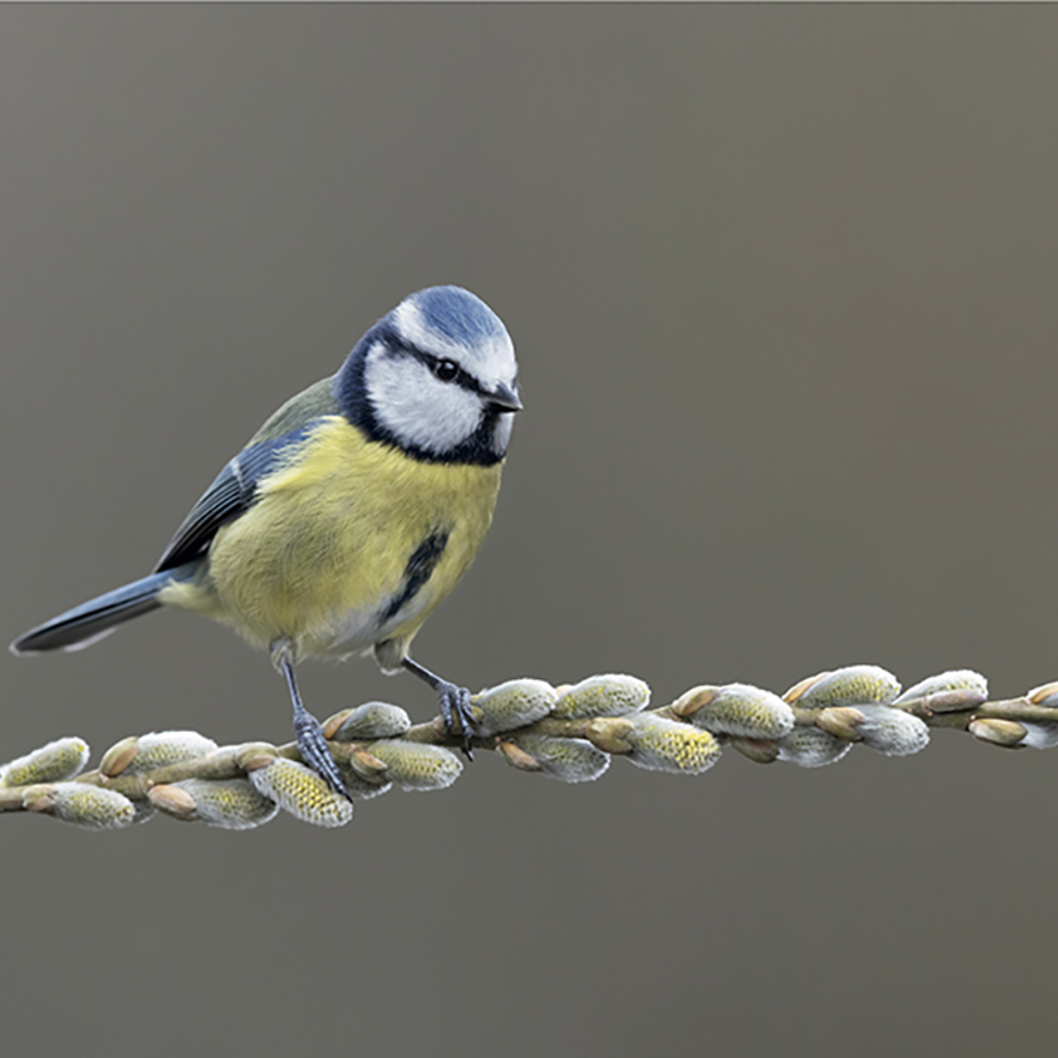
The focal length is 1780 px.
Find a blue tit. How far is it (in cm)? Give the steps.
Location: (346, 508)
Opposite edges: (32, 651), (507, 337)
Size in the image = √((507 − 32)² + (651 − 337)²) = 569 px
Actual size ≈ 10.2 cm
Distance from the camera = focal length × actual size / size in the image = 1780 × 10.2 / 569 = 31.9 cm
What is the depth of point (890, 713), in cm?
22.1
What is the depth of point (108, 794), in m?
0.225
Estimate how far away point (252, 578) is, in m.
0.327
